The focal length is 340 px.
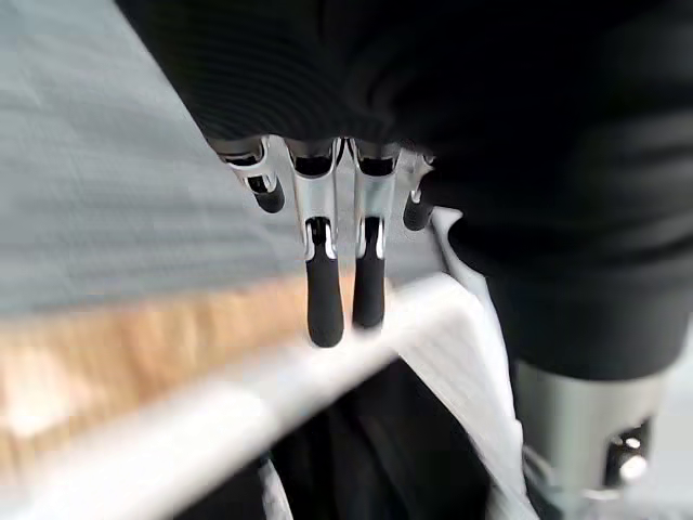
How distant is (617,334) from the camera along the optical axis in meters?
0.056

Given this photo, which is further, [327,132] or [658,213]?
[327,132]

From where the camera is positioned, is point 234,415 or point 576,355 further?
point 234,415

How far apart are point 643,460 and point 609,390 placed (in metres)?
0.019

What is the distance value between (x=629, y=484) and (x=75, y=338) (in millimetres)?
194

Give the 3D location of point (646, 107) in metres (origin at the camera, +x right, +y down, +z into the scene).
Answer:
(0.035, -0.021, 0.040)

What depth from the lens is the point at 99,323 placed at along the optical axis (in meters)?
0.156

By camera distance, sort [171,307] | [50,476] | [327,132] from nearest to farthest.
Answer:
[327,132], [50,476], [171,307]

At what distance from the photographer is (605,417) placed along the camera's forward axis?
65mm

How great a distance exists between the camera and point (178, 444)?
0.474 feet

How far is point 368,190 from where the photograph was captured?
118 mm

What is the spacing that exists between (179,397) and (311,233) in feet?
0.335

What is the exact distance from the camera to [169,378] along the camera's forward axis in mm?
161

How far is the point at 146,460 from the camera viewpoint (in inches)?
5.37

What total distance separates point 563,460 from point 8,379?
18.2 centimetres

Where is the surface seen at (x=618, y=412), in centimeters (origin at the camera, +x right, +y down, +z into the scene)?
(5.0, 2.5, 6.4)

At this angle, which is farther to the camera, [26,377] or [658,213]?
[26,377]

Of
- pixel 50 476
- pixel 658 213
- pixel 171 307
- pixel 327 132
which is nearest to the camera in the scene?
pixel 658 213

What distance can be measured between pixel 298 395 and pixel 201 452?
0.051 meters

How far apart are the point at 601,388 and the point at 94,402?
174mm

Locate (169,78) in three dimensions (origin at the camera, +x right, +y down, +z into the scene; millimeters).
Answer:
(-35, -38, 64)

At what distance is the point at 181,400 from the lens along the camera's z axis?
15.8 centimetres

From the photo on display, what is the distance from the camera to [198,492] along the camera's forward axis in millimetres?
145
